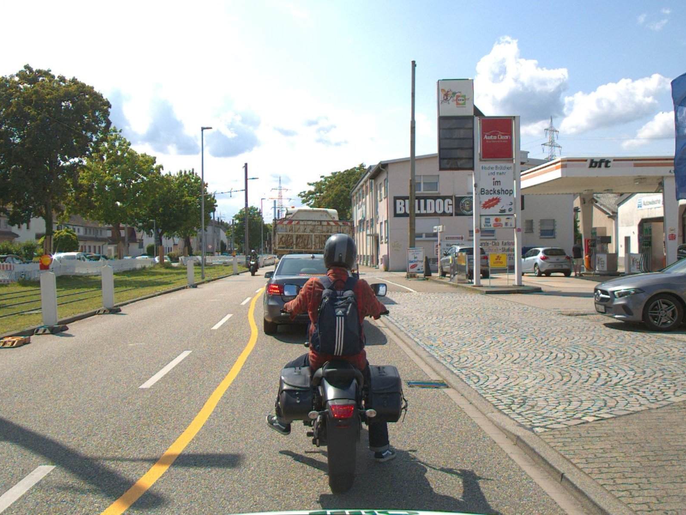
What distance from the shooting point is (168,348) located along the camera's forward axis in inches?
443

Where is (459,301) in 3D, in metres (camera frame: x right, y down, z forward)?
(3.35, 1.20, 20.02)

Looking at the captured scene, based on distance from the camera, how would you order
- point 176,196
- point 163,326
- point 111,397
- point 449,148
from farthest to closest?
point 176,196 → point 449,148 → point 163,326 → point 111,397

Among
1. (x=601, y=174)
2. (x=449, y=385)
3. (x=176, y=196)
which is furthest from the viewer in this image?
(x=176, y=196)

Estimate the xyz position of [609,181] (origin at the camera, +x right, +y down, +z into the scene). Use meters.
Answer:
(12.33, -3.33, 32.31)

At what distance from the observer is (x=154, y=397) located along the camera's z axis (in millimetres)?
7363

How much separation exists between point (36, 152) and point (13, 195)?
4.22 m

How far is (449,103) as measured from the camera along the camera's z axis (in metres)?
25.6

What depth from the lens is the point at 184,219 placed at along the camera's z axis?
75111 mm

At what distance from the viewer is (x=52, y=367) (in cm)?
962

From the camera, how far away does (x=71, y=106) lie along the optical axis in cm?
3915

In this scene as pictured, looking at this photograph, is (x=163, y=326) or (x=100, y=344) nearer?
(x=100, y=344)

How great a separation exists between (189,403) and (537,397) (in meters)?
3.64

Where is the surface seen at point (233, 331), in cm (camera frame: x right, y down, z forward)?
(-213, 137, 1346)

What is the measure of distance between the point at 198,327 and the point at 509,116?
16.1 meters

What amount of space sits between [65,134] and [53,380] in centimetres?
3348

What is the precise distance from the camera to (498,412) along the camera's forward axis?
6.70 m

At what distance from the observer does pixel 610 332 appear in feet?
39.3

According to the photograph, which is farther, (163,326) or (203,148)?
(203,148)

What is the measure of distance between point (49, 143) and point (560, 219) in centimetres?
4189

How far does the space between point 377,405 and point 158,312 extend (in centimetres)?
1483

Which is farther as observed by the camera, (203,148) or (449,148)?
(203,148)

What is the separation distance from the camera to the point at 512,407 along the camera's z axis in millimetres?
6860
